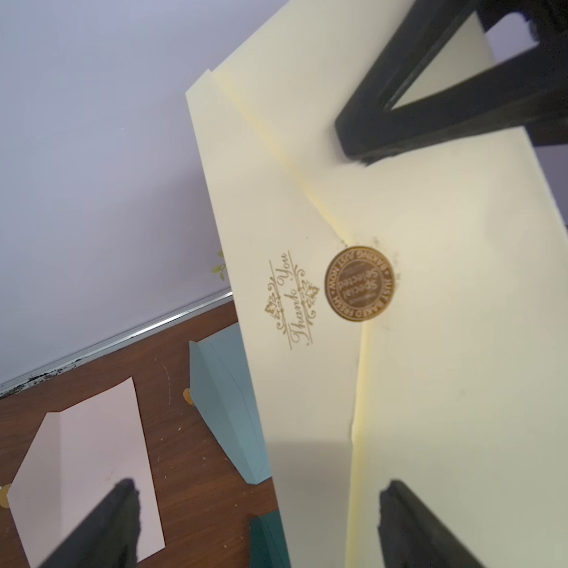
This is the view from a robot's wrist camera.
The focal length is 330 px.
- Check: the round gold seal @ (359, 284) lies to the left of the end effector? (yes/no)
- no
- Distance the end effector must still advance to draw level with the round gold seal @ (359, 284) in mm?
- roughly 47 mm
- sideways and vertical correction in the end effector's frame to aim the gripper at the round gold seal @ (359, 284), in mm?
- 37 mm right, 37 mm up
